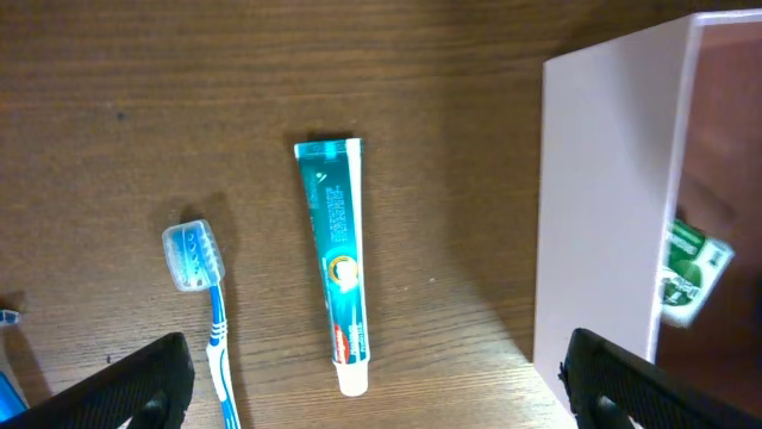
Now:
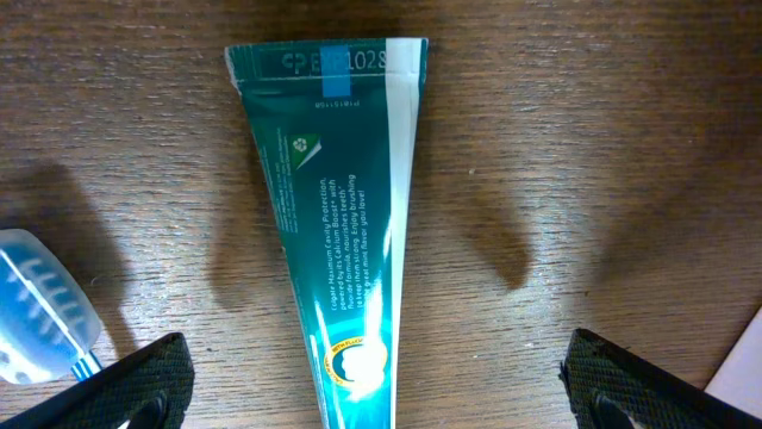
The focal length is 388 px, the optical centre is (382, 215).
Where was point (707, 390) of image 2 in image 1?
[535, 305]
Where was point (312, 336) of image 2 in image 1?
[322, 257]
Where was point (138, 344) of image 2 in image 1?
[237, 287]
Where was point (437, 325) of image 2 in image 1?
[384, 268]
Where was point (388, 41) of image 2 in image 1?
[347, 140]
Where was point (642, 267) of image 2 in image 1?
[473, 230]
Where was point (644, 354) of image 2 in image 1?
[494, 284]
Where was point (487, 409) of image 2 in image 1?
[419, 328]
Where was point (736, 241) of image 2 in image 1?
[510, 215]
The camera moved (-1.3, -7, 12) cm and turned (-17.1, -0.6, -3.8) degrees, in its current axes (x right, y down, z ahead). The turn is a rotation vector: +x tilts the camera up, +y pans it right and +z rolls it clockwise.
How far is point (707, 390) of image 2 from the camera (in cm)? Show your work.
Same point in image 1: (535, 305)
Lens distortion: small
With the camera's turn undone = (535, 305) rotated by (17.1, 0.6, 3.8) degrees = (533, 198)
Disparity in y = 198 - 390 = -192 px
Pixels from centre = 198 - 215 = -17 px
Depth = (focal length * move down - pixels from centre * move ahead) / disparity = (388 * (-7) - (-17) * 12) / (-192) = (-2716 - (-204)) / (-192) = -2512 / (-192) = 13.1 cm
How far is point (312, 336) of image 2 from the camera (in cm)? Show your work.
Same point in image 1: (322, 257)
Lens distortion: small
With the camera's turn undone = (322, 257) rotated by (17.1, 0.6, 3.8) degrees = (327, 136)
Disparity in y = 136 - 336 = -200 px
Pixels from centre = 136 - 215 = -79 px
Depth = (focal length * move down - pixels from centre * move ahead) / disparity = (388 * (-7) - (-79) * 12) / (-200) = (-2716 - (-948)) / (-200) = -1768 / (-200) = 8.8 cm
